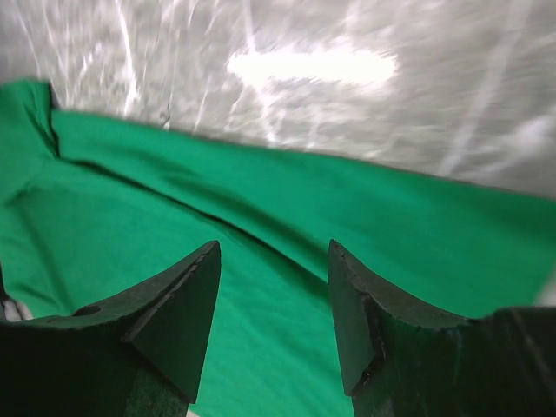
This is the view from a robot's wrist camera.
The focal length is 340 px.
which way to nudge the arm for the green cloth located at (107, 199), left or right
Left

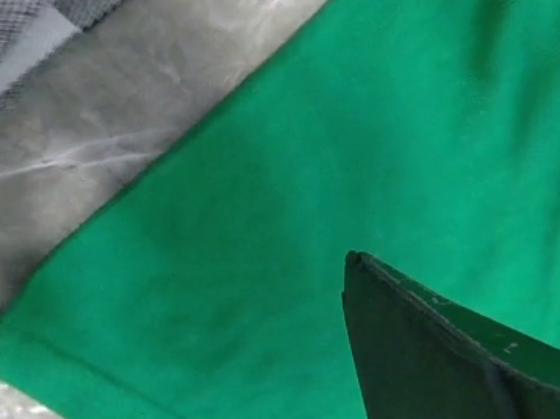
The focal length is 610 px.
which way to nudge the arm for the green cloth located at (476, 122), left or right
Right

